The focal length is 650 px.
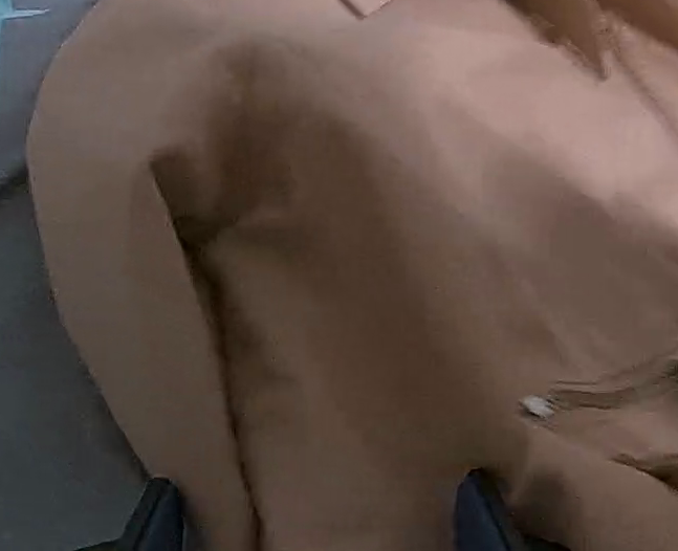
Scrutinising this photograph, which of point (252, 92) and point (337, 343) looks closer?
point (337, 343)

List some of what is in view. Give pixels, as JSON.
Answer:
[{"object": "large pink zip jacket", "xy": [523, 193]}]

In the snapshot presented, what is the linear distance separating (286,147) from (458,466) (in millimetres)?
89

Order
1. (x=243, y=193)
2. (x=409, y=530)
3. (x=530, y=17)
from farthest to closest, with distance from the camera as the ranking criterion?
(x=530, y=17), (x=243, y=193), (x=409, y=530)

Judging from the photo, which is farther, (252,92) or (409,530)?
(252,92)

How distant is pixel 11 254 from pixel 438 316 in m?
0.127

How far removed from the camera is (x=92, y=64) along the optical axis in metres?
0.191

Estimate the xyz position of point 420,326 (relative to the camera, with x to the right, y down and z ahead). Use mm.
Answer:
(17, 11, 136)

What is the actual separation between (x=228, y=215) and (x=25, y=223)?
2.87 inches

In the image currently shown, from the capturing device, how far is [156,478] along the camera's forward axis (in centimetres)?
12.0

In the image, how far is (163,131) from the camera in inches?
6.30

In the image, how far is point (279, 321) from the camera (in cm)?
14.8

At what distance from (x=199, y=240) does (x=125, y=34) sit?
0.288 ft

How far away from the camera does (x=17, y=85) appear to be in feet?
0.777

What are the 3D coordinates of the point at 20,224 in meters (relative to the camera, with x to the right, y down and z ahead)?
(-0.099, -0.017, 0.186)

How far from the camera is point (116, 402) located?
0.140m

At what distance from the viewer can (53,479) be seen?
13.6 cm

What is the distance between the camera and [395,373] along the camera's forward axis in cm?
13.5
